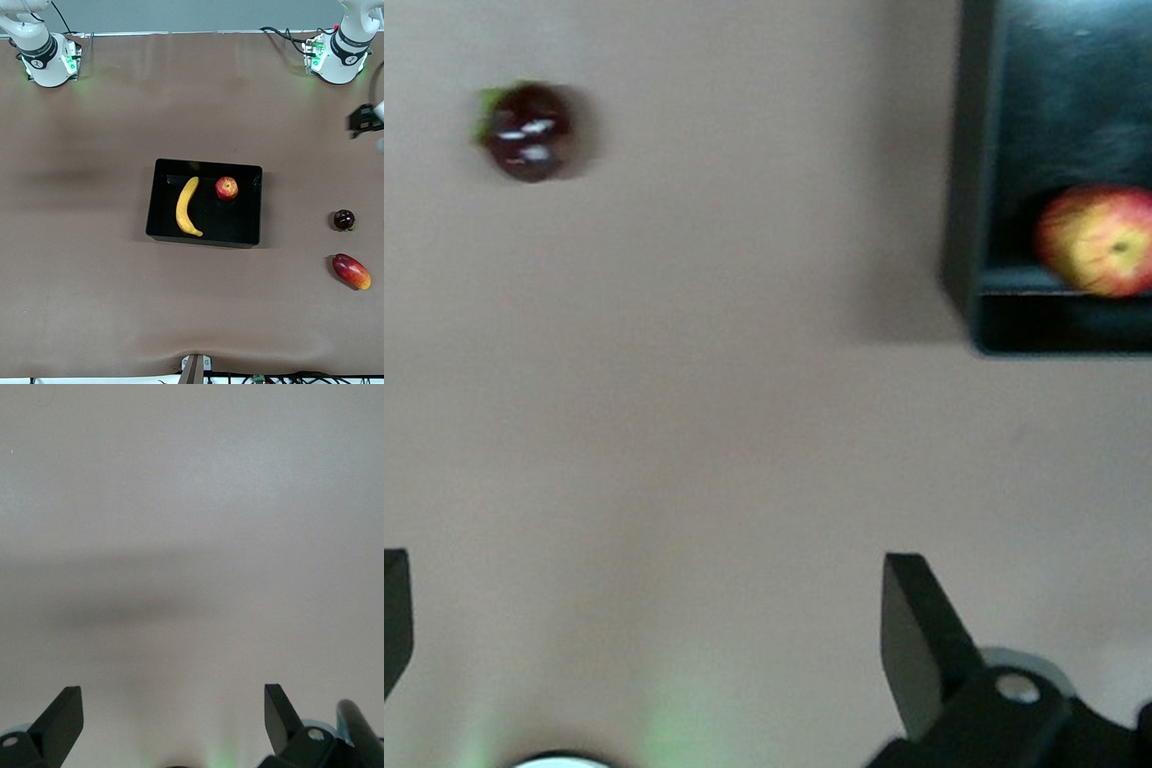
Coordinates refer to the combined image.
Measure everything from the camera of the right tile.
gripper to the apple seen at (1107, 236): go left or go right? right
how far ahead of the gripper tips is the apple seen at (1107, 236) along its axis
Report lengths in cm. ~31.7 centimetres
